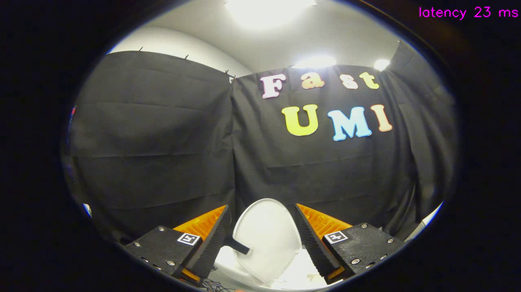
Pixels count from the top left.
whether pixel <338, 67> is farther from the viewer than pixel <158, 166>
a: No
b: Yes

b: Yes

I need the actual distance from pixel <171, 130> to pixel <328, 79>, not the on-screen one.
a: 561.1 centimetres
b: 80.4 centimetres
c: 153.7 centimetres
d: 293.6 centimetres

c: 153.7 centimetres

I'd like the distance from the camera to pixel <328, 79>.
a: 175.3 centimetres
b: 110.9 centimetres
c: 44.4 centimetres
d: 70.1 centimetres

b: 110.9 centimetres

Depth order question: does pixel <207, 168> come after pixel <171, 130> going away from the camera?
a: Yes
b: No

a: Yes

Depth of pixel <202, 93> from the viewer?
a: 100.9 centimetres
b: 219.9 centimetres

a: 100.9 centimetres

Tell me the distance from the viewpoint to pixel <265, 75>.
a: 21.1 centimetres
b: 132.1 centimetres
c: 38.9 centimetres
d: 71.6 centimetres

b: 132.1 centimetres

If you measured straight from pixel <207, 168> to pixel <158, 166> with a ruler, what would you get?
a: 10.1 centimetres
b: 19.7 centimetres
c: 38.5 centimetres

c: 38.5 centimetres

